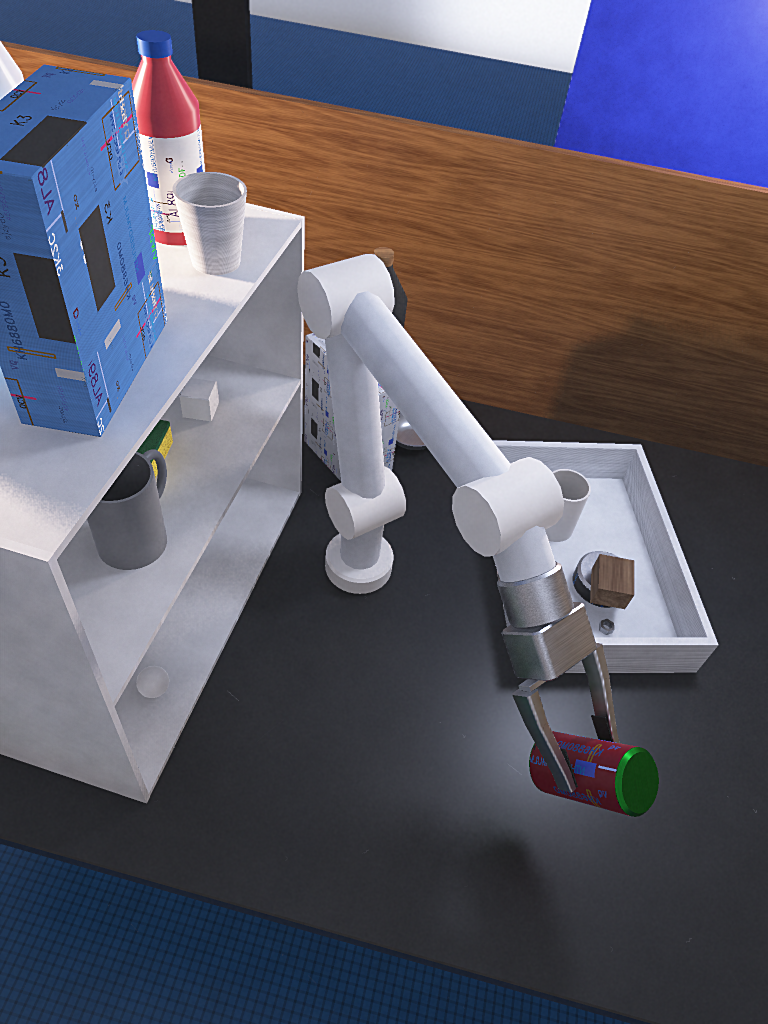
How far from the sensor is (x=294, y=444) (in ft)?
3.72

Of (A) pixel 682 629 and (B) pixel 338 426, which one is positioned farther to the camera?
(A) pixel 682 629

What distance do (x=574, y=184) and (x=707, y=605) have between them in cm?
72.7

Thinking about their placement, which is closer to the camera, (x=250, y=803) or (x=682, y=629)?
(x=250, y=803)

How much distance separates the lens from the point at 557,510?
750 mm

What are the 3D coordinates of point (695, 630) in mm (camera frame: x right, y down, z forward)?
(431, 164, 1051)

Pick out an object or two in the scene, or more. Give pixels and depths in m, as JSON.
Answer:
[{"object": "mug", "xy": [133, 518], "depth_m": 0.755}]

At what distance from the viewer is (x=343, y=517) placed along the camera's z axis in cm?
100.0

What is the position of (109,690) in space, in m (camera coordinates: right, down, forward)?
(-0.260, 0.169, 0.720)

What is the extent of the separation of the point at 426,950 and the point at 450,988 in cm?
79.7

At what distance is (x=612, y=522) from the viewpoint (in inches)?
48.71

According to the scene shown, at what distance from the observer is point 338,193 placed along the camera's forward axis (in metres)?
1.39

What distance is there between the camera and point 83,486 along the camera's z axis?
0.58 m

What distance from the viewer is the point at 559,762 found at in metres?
0.76

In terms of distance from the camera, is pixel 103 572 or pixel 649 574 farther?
pixel 649 574

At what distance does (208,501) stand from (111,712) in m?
0.27

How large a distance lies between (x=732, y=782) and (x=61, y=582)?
84.7 cm

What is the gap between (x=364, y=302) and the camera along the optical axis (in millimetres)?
817
